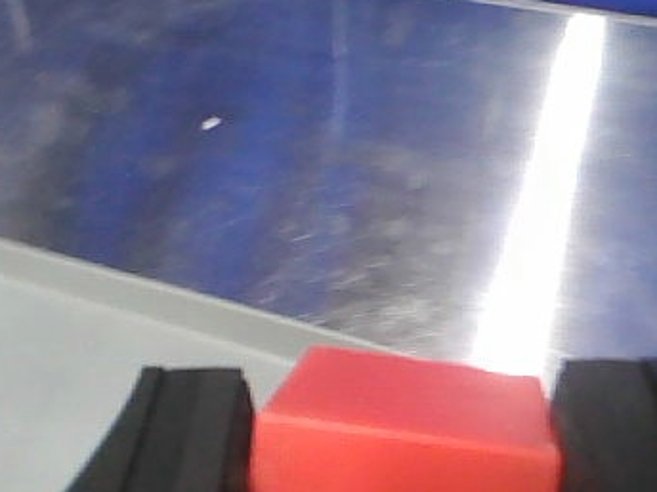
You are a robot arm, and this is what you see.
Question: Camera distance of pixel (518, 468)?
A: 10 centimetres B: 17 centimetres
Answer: A

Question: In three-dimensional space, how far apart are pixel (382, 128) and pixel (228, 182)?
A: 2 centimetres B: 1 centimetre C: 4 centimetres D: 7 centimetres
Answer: D

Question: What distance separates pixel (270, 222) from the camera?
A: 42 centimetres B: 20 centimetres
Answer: A

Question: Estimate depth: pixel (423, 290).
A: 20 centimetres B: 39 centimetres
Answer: B

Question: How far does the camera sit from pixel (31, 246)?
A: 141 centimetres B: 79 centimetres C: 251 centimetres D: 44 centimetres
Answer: D

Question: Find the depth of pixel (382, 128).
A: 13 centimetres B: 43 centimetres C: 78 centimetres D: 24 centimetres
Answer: B

